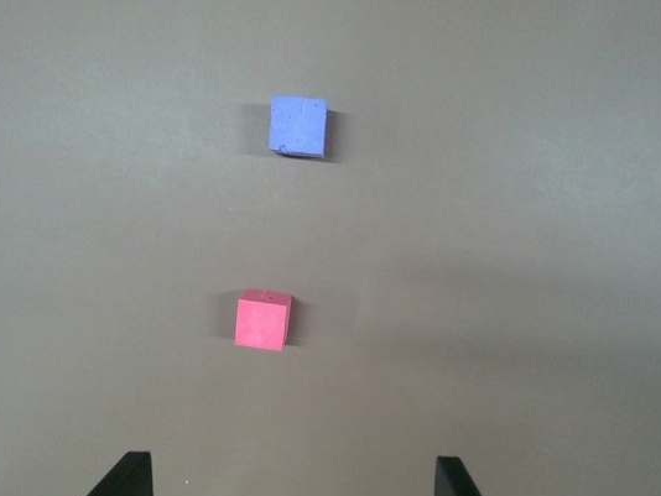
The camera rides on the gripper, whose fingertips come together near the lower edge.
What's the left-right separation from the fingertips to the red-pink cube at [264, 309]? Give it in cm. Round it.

Close to 6 cm left.

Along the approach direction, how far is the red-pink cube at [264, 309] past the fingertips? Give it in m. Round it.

0.42 m in the pointing direction.

